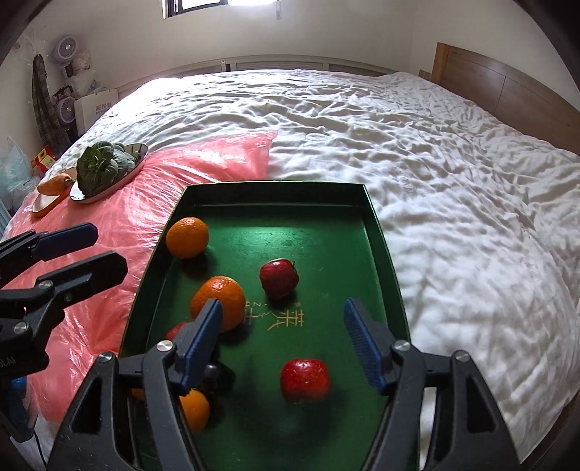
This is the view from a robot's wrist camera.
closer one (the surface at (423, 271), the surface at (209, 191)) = The surface at (423, 271)
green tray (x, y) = (276, 188)
